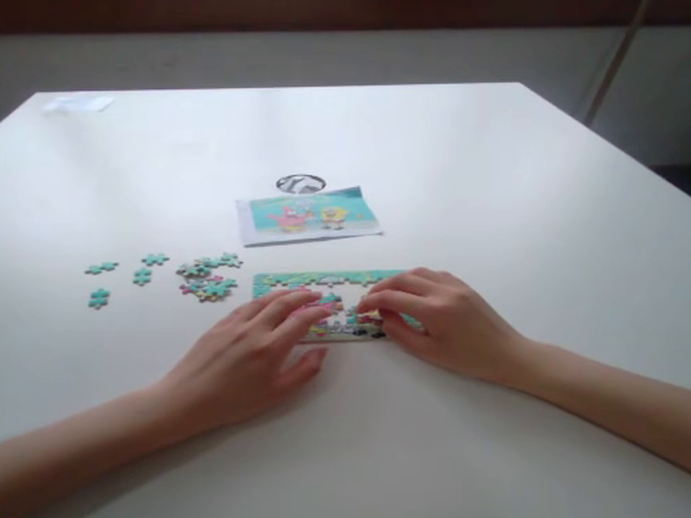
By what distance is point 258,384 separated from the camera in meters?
0.249

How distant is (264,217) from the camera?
47.0 cm

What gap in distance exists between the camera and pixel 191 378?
0.240 m

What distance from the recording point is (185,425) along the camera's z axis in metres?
0.225

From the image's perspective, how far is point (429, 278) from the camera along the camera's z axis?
1.022 feet

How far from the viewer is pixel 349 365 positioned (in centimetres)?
28.1

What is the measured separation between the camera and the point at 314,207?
489 mm

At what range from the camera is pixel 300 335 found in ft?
0.896
